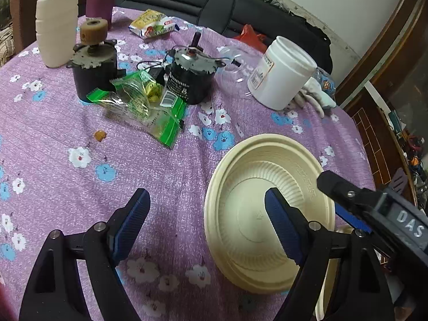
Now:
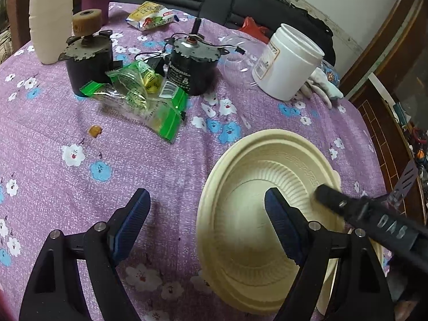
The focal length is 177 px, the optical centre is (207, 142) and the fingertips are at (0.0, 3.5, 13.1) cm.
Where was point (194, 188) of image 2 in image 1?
[190, 189]
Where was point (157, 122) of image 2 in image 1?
[158, 129]
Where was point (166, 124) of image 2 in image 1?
[166, 131]
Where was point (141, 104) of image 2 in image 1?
[144, 112]
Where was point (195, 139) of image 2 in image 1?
[191, 146]
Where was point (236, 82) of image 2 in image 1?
[231, 92]
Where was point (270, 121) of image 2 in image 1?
[262, 129]
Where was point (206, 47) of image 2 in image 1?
[204, 59]
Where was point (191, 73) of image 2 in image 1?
[190, 84]
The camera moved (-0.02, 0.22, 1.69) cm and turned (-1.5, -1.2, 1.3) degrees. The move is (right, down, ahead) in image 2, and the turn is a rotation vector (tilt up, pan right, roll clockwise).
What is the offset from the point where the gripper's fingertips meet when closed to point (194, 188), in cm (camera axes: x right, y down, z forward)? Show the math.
Match in image 1: (190, 189)
Lens distortion: small
With the camera's turn undone = (190, 189) rotated by (1.5, 1.2, -1.3) degrees = (195, 184)
Disparity in y = 184 - 188 = -4 px, too small to triangulate
Estimated depth ≈ 14.6 cm
Right of the camera = (x - centre x) × depth / focal length = (194 - 207) × 14.6 / 177 = -1.1 cm
Down from the camera = (y - centre y) × depth / focal length = (188 - 142) × 14.6 / 177 = 3.8 cm
Offset = (right, down, depth) - fingertips = (-1.1, 3.8, 14.6) - (0.0, 3.5, 13.1) = (-1.1, 0.3, 1.5) cm
Between the fingers? maybe
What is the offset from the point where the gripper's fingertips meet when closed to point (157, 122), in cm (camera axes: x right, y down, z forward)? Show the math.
Match in image 1: (158, 129)
Lens distortion: small
With the camera's turn undone = (158, 129) rotated by (1.5, 1.2, -1.3) degrees = (162, 125)
Disparity in x = 162 - 157 = 5 px, too small to triangulate
Estimated depth ≈ 16.6 cm
Right of the camera ≈ -4.8 cm
Down from the camera ≈ -2.0 cm
Offset = (right, down, depth) - fingertips = (-4.8, -2.0, 16.6) - (0.0, 3.5, 13.1) = (-4.8, -5.5, 3.5) cm
Between the fingers? no
